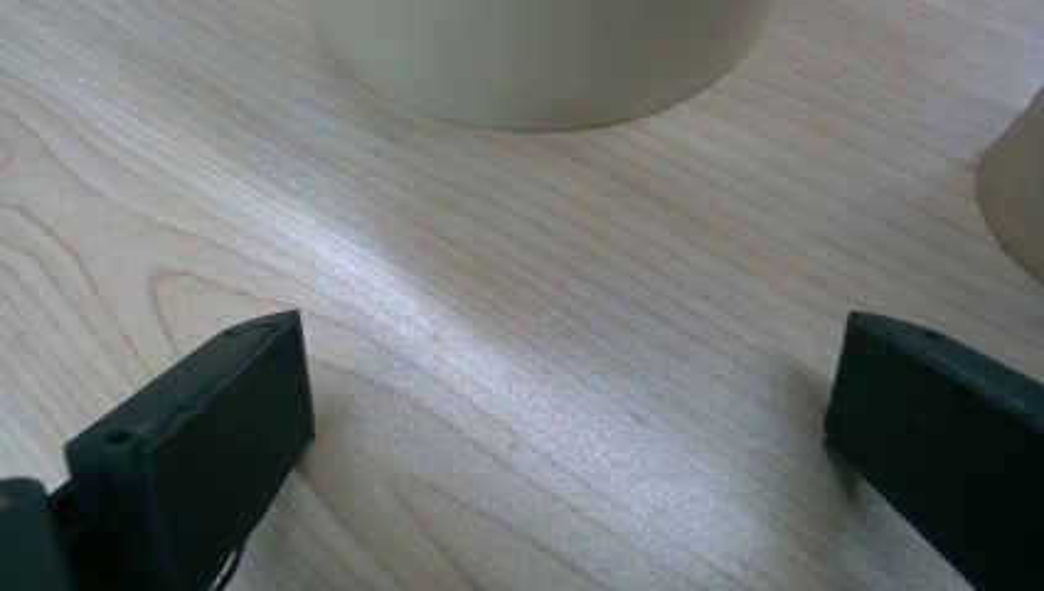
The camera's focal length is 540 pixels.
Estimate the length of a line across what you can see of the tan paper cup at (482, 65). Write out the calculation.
Real size ~ 9.8 cm
Edges: (345, 65), (732, 65)
Size in the image = 732 - 345 = 387 px
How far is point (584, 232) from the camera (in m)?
0.116
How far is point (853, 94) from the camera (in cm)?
13.5
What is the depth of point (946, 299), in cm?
10.8
